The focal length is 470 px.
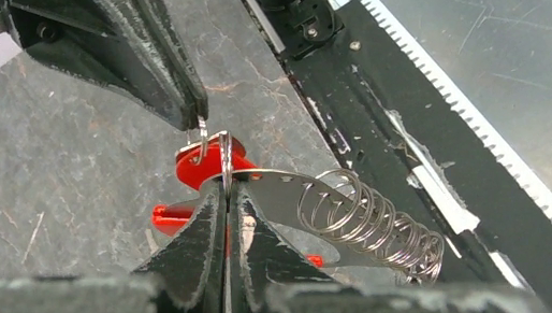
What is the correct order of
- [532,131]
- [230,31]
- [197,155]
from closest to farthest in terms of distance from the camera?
1. [197,155]
2. [532,131]
3. [230,31]

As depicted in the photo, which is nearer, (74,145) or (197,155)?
(197,155)

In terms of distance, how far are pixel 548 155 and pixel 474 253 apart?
10.3 centimetres

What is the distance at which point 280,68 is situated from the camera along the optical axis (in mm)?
547

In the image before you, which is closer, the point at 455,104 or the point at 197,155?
the point at 197,155

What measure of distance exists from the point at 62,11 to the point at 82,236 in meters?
0.46

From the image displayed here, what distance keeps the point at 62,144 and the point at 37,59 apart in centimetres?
51.2

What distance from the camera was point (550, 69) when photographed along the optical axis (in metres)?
0.43

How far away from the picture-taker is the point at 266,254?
91 millimetres

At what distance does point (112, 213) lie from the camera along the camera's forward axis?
1.809 feet

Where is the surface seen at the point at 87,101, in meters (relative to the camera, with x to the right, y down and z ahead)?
(-0.276, -0.080, 0.653)

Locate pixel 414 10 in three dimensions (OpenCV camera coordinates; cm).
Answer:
(14.9, -15.9, 51.2)

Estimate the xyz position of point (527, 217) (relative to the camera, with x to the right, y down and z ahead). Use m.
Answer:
(0.201, 0.049, 0.392)

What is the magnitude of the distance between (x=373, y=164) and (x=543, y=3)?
224 mm

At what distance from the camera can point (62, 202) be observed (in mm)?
590

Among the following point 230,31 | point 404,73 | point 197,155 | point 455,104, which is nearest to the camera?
point 197,155

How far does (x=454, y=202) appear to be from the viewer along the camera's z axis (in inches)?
16.45

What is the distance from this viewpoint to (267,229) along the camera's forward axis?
0.347 feet

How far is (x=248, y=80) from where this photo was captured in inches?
21.95

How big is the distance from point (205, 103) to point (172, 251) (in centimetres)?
7.0

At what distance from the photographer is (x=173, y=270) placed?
0.08 m

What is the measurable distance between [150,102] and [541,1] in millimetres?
446
